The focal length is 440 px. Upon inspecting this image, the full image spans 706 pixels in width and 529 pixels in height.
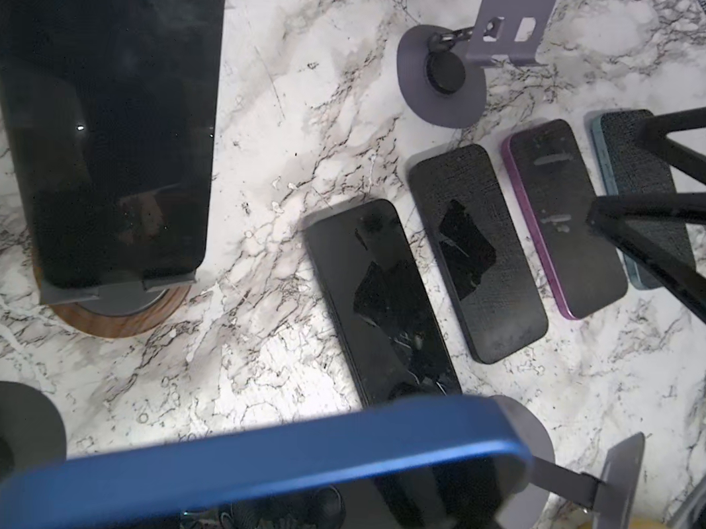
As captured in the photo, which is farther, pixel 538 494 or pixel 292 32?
pixel 538 494

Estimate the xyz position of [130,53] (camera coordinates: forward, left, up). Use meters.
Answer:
(0.125, 0.069, 0.062)

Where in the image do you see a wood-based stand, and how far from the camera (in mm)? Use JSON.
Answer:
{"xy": [121, 318], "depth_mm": 229}

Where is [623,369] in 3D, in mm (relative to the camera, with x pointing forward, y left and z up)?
(409, -205, -76)

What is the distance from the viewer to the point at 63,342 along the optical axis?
218mm

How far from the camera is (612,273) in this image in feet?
1.337

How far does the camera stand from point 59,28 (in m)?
0.112

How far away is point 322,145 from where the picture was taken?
0.310 metres

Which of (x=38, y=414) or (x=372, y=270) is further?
(x=372, y=270)

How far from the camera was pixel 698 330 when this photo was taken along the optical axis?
0.454 metres

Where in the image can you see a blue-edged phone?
(249, 454)

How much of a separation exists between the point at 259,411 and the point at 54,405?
4.55 inches

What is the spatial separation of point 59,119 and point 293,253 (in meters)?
0.175

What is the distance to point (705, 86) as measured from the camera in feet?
1.695

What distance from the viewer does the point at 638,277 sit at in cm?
42.2

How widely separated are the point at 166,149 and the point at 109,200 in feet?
0.099

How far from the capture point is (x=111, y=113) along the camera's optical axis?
134 millimetres

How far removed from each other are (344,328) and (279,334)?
0.140ft

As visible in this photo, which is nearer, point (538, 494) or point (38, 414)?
point (38, 414)
